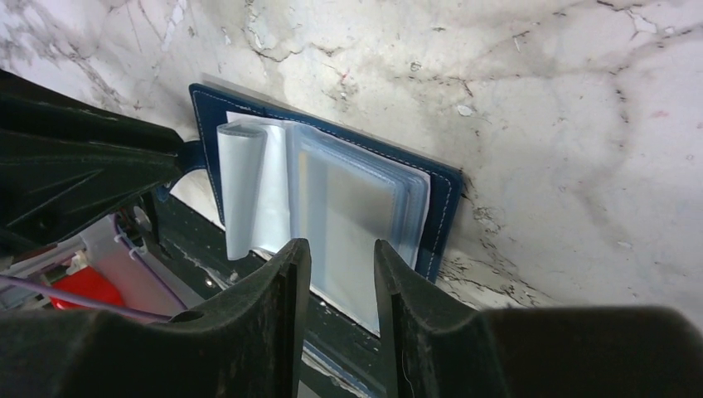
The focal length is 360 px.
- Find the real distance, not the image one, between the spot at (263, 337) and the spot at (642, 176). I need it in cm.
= 11.0
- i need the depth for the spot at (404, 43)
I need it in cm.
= 12.5
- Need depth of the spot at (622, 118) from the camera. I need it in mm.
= 98
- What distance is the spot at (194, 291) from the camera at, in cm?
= 39.3
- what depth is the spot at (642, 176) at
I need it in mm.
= 101
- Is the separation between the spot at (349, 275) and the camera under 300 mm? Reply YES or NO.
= YES
